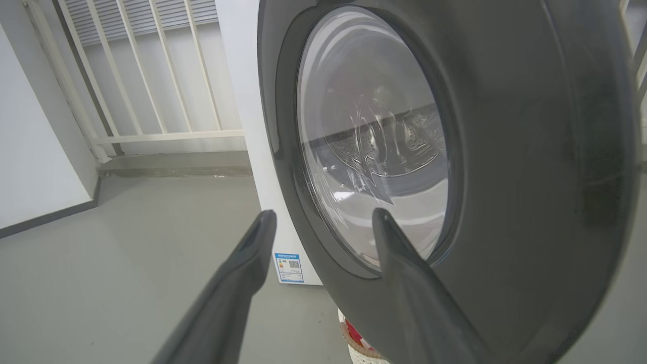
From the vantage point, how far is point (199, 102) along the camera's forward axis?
1.161 m

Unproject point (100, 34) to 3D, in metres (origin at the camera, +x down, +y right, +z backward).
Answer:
(-0.693, -0.980, -1.008)

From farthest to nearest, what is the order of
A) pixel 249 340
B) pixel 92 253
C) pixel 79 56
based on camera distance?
pixel 79 56, pixel 92 253, pixel 249 340

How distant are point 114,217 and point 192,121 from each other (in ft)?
1.824

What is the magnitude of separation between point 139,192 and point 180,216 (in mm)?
350

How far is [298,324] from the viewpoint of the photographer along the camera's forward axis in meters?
0.572

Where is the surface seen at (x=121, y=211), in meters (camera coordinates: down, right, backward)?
(0.075, -0.827, -0.969)

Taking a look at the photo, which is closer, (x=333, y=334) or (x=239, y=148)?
(x=333, y=334)

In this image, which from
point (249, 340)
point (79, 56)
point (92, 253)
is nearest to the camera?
point (249, 340)

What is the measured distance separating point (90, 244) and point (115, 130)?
70.9cm

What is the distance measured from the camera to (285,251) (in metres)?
0.615

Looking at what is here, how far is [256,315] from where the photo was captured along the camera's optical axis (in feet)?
1.937

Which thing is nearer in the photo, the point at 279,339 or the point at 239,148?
the point at 279,339

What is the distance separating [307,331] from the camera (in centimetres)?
55.7

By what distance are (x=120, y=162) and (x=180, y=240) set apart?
84.5 centimetres

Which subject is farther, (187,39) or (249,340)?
(187,39)

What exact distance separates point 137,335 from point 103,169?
1.075 m

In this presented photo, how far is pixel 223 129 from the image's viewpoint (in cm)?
120.7

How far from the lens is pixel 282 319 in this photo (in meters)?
0.583

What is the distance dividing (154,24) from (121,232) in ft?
2.845

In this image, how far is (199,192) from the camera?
108.5cm

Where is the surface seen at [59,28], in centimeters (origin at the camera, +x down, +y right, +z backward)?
(-73.5, -118.7, -100.0)

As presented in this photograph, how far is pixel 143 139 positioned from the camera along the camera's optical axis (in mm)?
1243
